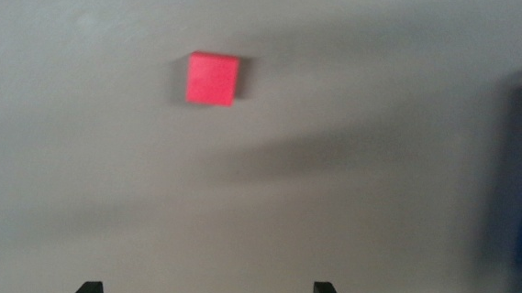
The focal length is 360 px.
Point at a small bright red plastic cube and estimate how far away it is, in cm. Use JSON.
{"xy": [213, 72], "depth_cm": 27.0}
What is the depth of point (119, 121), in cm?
31.0
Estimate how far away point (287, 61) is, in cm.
29.0
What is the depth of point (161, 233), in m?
0.352
